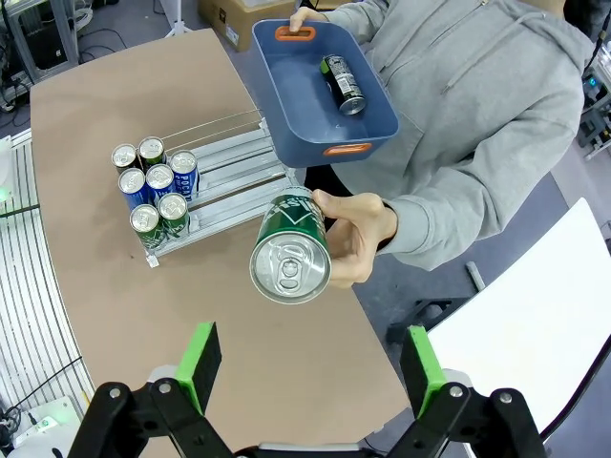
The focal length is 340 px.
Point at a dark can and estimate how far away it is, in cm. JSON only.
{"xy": [347, 93], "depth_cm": 57.0}
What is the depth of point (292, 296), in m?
0.270
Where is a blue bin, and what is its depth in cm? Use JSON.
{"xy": [289, 59], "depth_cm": 62.0}
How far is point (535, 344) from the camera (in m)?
0.853
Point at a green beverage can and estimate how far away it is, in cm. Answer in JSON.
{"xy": [173, 204], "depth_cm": 57.2}
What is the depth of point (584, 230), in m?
1.100
